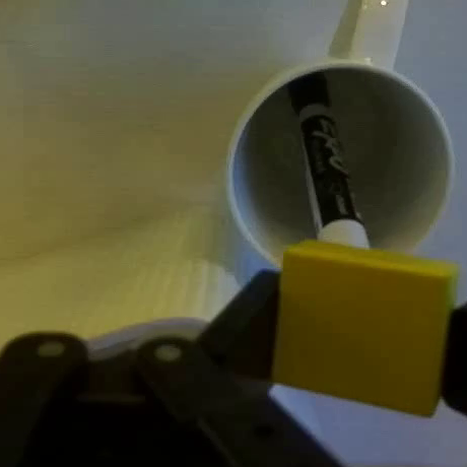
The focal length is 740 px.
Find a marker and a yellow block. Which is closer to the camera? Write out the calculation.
Marker: pixel (315, 135), depth ≈ 28.8 cm
Yellow block: pixel (364, 308), depth ≈ 14.5 cm
Depths: 14.5 < 28.8
Closer: yellow block
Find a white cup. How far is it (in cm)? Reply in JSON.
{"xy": [396, 142], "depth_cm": 29.9}
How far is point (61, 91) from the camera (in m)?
0.374
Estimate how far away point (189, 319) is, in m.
0.227
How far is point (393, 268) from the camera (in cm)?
14.3
